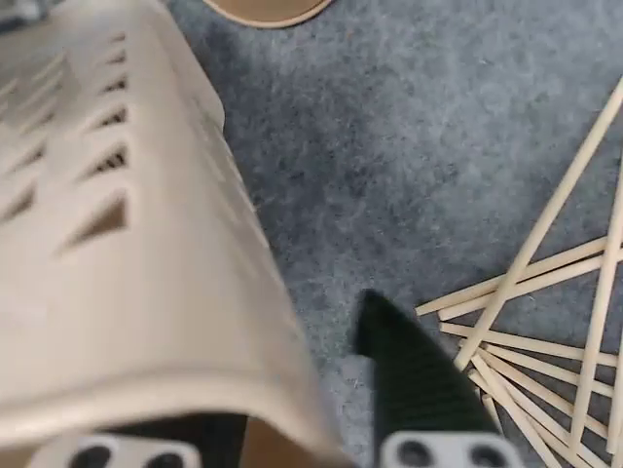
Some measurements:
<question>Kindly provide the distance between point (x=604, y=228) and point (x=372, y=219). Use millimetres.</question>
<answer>About 112 mm</answer>
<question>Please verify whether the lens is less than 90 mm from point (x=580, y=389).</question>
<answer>Nope</answer>
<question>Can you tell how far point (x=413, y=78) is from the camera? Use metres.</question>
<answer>About 0.209 m</answer>
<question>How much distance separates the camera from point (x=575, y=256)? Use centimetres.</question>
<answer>About 21.5 cm</answer>
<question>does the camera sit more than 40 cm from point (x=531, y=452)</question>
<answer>Nope</answer>
